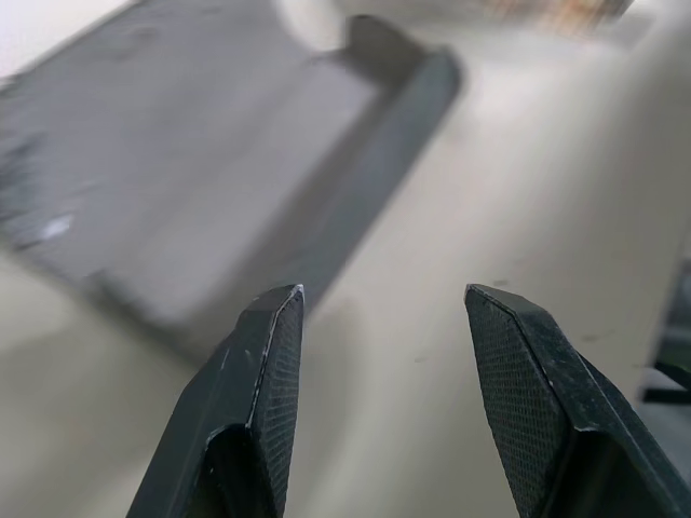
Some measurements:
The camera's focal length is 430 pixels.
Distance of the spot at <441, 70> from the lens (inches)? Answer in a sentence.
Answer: In camera coordinates, the spot at <441, 70> has a depth of 6.9 in.
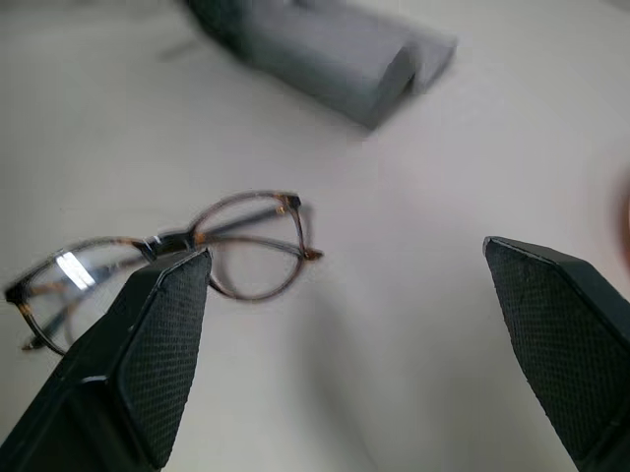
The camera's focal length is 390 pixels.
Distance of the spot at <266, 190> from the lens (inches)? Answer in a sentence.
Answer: In camera coordinates, the spot at <266, 190> has a depth of 8.3 in.
